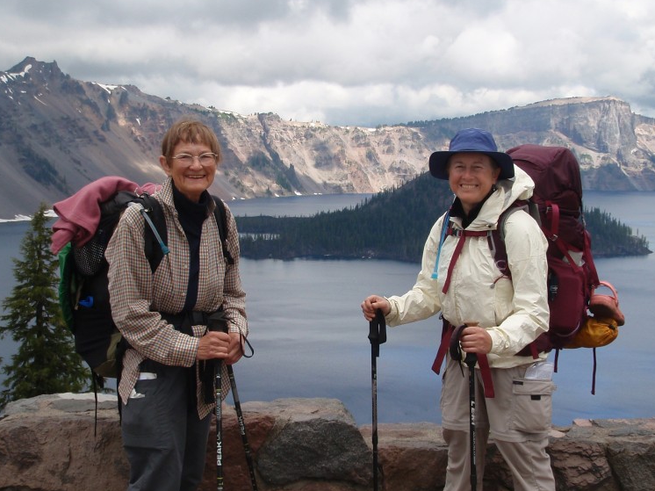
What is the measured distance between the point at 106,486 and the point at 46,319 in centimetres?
2016

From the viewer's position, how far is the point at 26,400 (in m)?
3.99

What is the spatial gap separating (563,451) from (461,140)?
1659mm

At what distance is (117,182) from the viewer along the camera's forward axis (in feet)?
10.3

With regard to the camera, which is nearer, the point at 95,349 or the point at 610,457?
the point at 95,349

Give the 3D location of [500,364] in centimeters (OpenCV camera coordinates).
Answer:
(76, 52, 318)

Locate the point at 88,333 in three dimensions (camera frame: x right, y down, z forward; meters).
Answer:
(-1.01, 0.37, 3.07)

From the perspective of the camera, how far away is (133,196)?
10.2 feet

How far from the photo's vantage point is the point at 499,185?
3.26 m

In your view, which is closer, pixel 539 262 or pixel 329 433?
pixel 539 262

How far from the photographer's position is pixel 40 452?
11.6ft

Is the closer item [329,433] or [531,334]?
[531,334]

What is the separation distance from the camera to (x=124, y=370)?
302 cm

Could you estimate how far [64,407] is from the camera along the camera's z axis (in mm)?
3838

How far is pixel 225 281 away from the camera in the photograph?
3.38 meters

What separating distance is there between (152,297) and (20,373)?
2120cm

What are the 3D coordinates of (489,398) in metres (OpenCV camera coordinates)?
(0.74, 0.69, 3.26)

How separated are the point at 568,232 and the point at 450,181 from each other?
580 mm

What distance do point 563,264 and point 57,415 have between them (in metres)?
2.58

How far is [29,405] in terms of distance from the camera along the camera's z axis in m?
3.88

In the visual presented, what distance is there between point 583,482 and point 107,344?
2423mm
